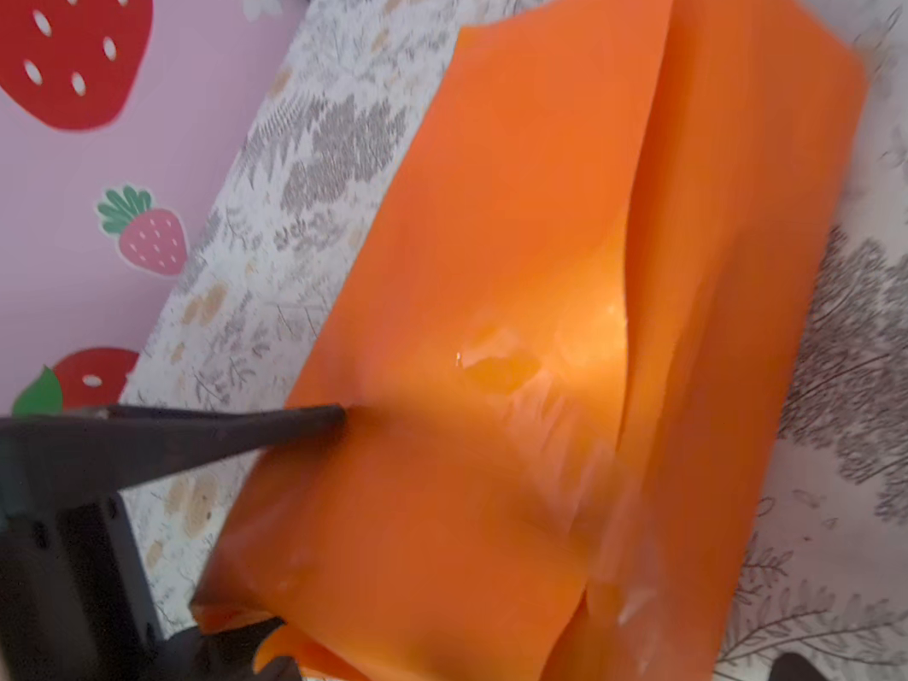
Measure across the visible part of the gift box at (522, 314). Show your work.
Physical size ≈ 15.2 cm
Endpoints: (366, 239), (774, 435)
Size in the image = √((774 - 366)² + (435 - 239)²) = 453 px
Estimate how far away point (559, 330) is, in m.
0.14
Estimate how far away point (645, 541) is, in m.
0.12
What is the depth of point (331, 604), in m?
0.14
